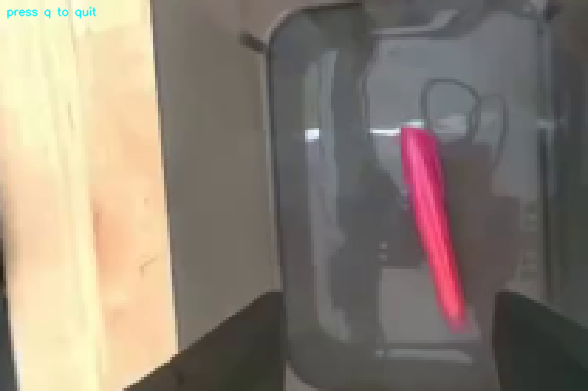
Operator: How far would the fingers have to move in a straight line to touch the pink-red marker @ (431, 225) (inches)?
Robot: 4.9
